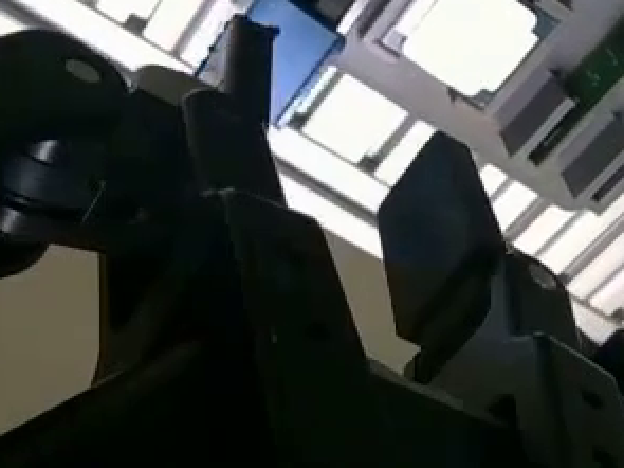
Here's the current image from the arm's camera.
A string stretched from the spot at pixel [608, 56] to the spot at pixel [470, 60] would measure 55mm.
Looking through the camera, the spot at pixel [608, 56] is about 329mm away.
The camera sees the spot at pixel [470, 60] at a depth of 329mm.
